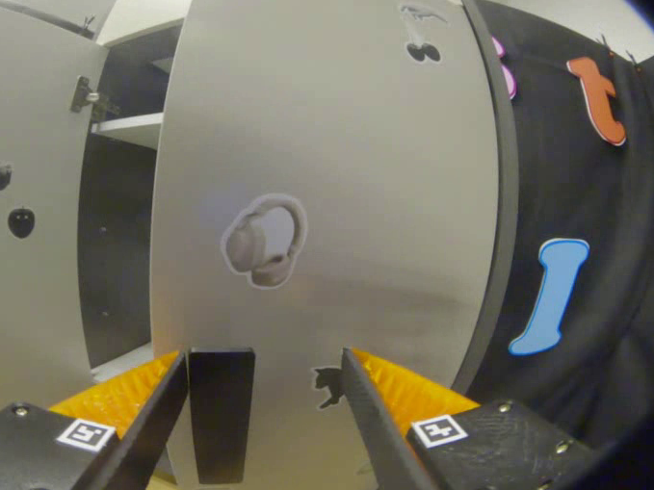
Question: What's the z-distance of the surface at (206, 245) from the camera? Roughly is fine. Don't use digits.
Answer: One hundred fifty-six millimetres.

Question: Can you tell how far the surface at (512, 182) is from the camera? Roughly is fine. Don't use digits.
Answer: Two hundred thirty-five millimetres.

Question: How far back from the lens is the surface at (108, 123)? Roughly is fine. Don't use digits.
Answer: Three hundred twenty-eight millimetres.

